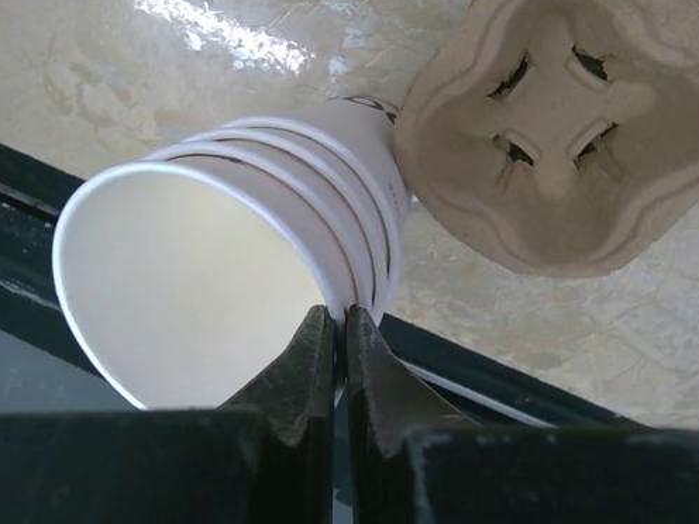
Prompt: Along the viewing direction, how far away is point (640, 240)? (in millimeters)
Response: 202 millimeters.

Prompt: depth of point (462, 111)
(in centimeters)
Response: 21.7 centimeters.

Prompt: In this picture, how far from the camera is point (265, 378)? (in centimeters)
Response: 9.3 centimeters.

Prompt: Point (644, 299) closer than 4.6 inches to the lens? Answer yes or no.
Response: No.

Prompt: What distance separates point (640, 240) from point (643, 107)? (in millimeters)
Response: 54 millimeters.

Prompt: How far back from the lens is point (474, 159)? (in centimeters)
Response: 22.5 centimeters.

